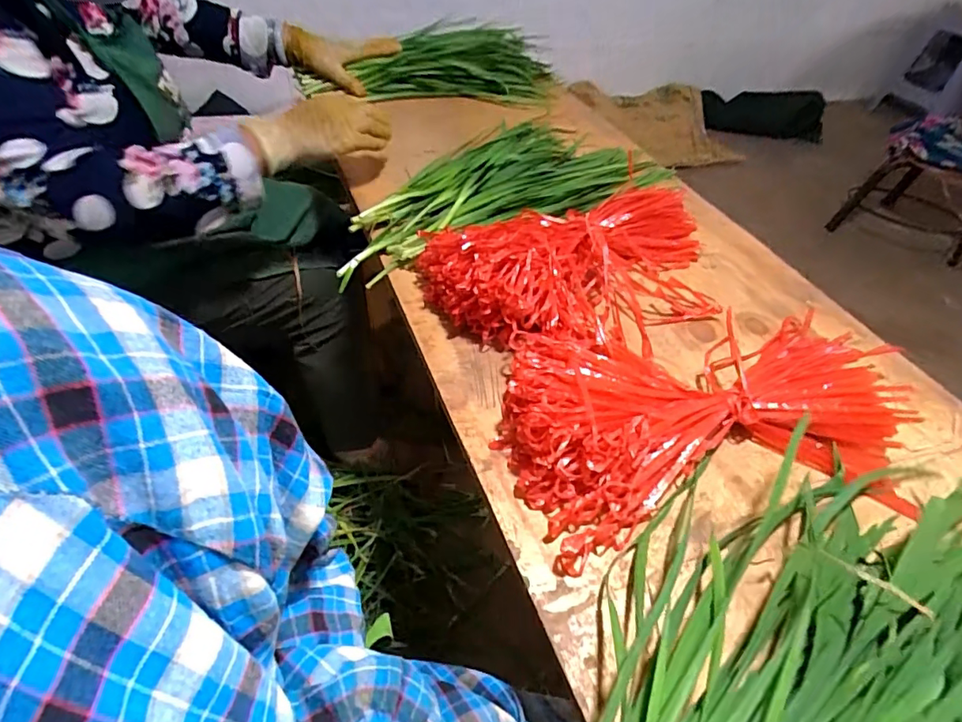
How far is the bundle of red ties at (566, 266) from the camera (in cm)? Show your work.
Endpoints: (426, 305), (699, 243)
Real size ≈ 30.7 cm
Size in the image = √((699 - 426)² + (305 - 243)²) = 280 px
Focal length ≈ 520 px
Depth = focal length × real size / size in the image = 520 × 30.7 / 280 = 57.0 cm
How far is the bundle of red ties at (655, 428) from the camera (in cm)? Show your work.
Endpoints: (515, 481), (895, 347)
Real size ≈ 35.3 cm
Size in the image = √((895 - 515)² + (481 - 347)²) = 403 px
Depth = focal length × real size / size in the image = 520 × 35.3 / 403 = 45.5 cm
